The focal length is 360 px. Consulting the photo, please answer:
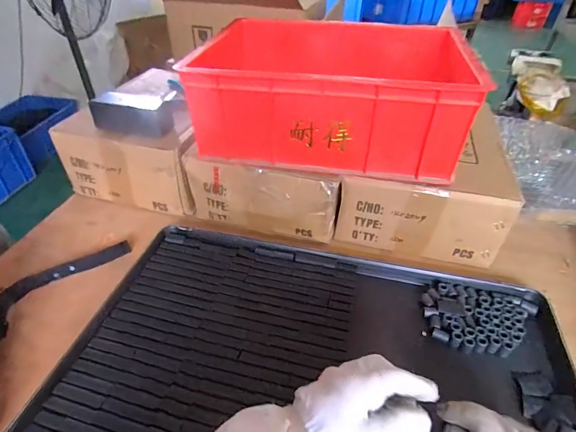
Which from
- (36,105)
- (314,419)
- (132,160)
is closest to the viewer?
(314,419)

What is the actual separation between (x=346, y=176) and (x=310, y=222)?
10.0 centimetres

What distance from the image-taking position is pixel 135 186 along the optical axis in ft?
2.14

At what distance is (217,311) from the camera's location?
501 mm

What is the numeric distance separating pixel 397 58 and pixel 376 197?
0.32m

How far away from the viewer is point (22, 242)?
0.63 m

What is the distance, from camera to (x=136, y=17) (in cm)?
241.0

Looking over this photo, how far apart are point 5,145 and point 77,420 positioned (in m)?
1.95

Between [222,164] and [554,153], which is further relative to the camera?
[554,153]

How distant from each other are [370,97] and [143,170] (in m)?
0.40

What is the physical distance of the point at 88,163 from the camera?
2.188 ft

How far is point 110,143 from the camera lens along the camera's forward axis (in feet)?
2.07

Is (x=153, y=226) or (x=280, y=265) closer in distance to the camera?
(x=280, y=265)

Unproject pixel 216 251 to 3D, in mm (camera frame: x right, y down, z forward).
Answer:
(-114, 57, 585)

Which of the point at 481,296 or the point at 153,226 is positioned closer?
the point at 481,296

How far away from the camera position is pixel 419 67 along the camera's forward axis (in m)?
0.68

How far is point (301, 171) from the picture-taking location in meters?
0.55

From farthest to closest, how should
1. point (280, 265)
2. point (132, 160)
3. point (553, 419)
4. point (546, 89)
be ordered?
1. point (546, 89)
2. point (132, 160)
3. point (280, 265)
4. point (553, 419)

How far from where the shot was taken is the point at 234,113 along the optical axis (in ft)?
1.67

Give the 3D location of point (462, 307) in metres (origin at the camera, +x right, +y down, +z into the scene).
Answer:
(0.242, 0.127, 0.504)

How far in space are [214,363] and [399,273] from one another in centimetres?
30.6

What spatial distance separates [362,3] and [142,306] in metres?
1.97

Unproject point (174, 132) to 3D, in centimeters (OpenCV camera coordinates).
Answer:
(-20.1, -14.7, 64.4)
